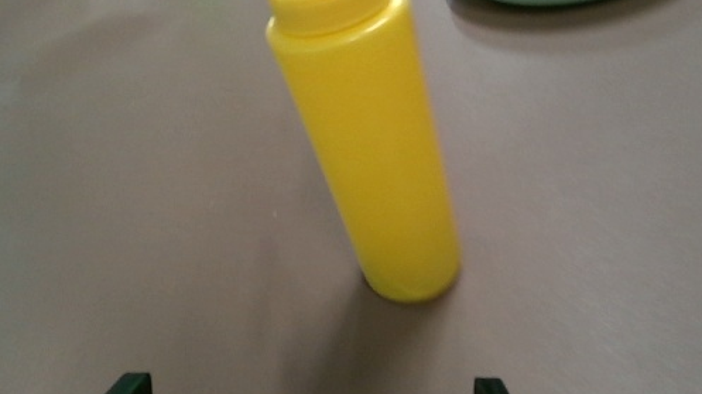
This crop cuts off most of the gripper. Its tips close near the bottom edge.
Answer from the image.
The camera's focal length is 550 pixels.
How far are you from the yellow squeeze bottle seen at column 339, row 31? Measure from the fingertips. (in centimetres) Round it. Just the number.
11

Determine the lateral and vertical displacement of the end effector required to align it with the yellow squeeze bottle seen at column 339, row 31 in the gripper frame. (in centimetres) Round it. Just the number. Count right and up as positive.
(1, 11)

